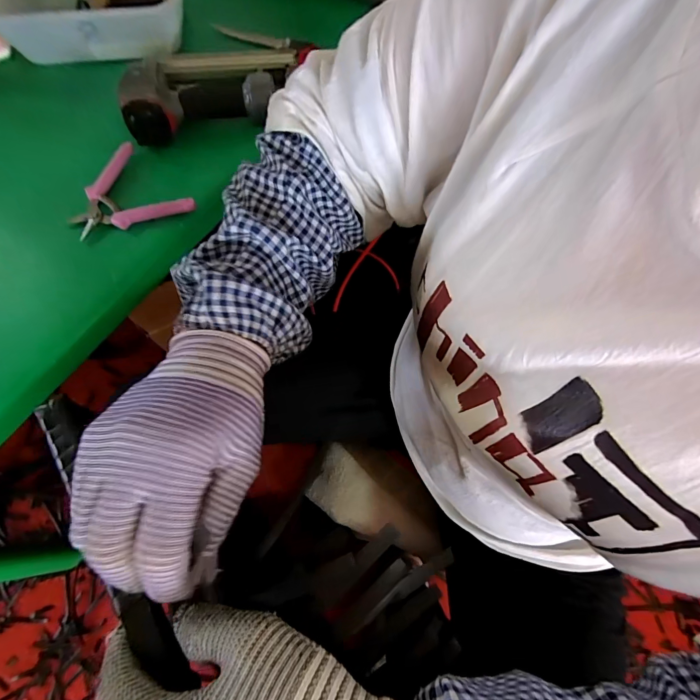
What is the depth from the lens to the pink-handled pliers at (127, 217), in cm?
45.8
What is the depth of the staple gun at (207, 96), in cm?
49.9
